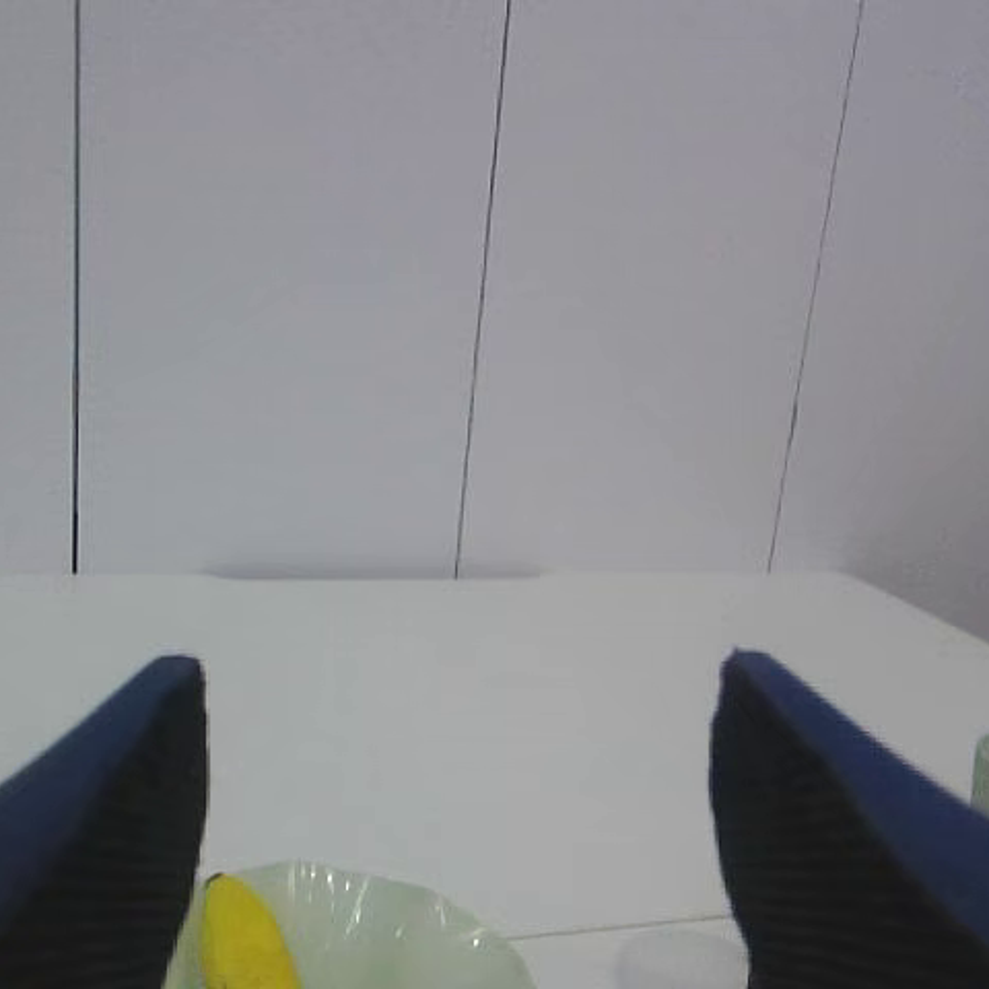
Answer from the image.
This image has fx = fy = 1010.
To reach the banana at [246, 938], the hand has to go left.
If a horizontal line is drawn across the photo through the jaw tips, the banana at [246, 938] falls below it.
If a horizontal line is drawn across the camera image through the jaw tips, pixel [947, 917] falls below it.
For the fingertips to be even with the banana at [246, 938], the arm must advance 0.24 metres.
